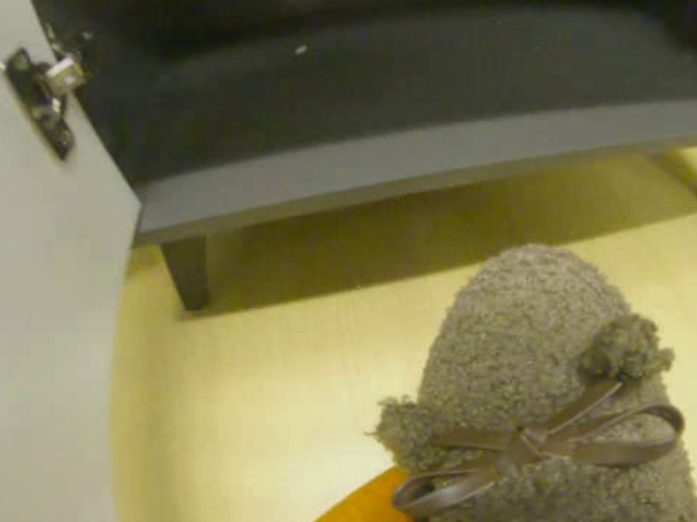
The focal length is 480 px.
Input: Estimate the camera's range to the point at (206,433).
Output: Looks like 11.5 inches.
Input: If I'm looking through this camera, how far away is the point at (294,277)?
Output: Estimated at 13.9 inches.
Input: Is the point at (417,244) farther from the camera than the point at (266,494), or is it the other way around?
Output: I think the point at (417,244).
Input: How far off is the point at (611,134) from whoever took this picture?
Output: Depth: 9.3 inches.
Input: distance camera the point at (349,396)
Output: Estimated at 11.5 inches.
